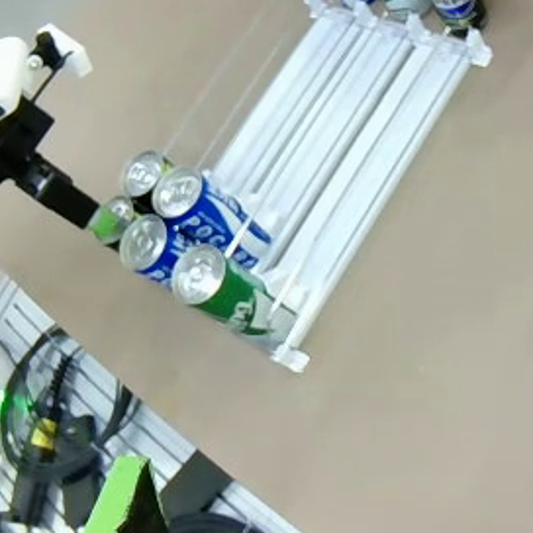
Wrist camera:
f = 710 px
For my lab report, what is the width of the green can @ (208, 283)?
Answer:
approx. 48 millimetres
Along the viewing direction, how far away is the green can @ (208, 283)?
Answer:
approx. 559 millimetres
